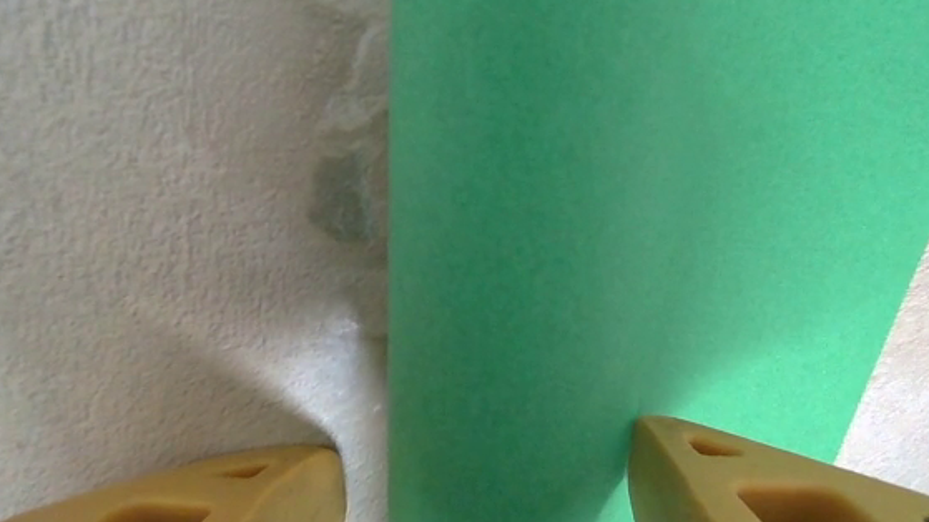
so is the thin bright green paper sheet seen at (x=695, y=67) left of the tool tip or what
no
